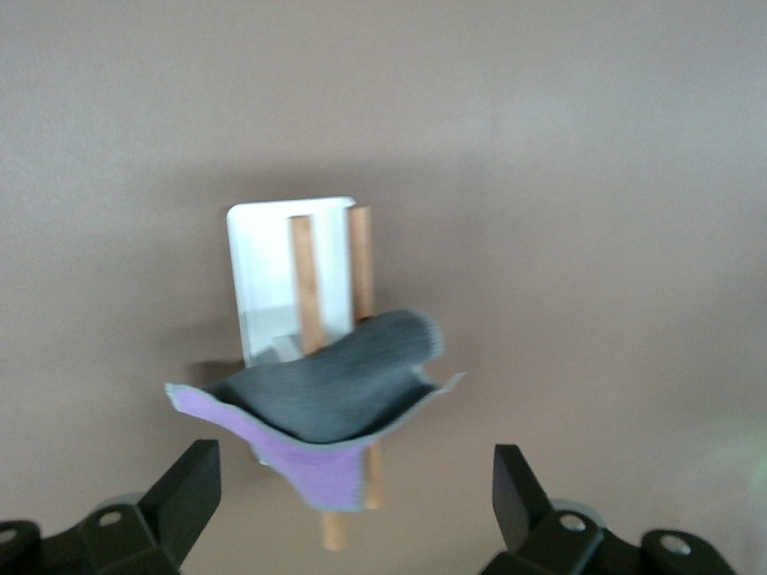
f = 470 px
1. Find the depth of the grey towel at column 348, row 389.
0.299 m
